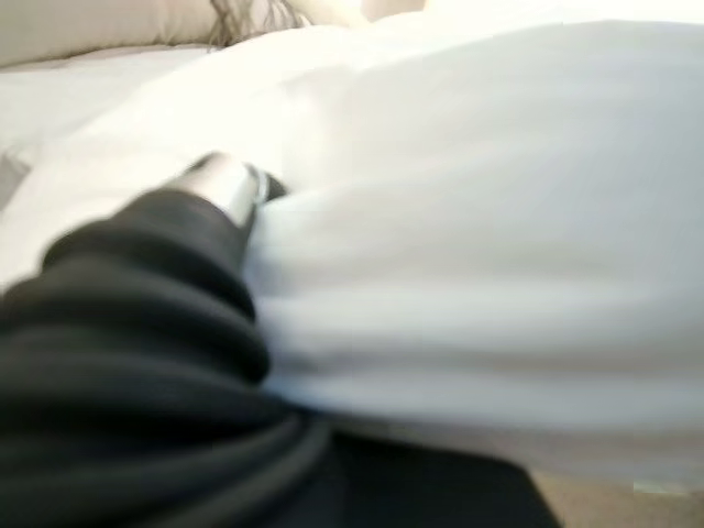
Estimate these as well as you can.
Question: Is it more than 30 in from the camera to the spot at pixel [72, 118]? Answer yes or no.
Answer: no

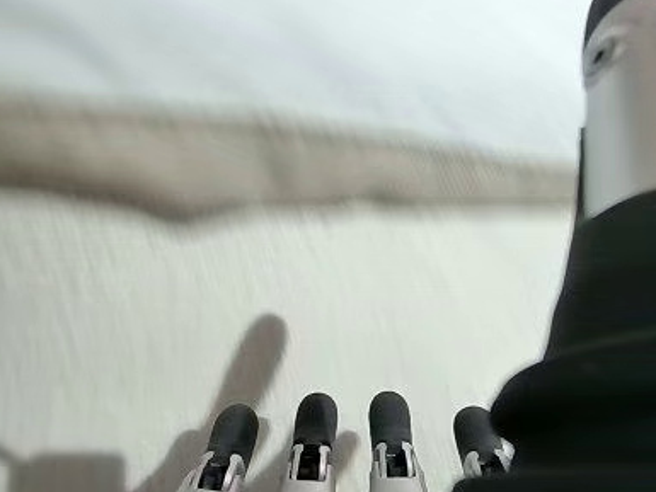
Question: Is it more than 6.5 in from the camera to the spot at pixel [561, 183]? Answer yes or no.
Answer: yes

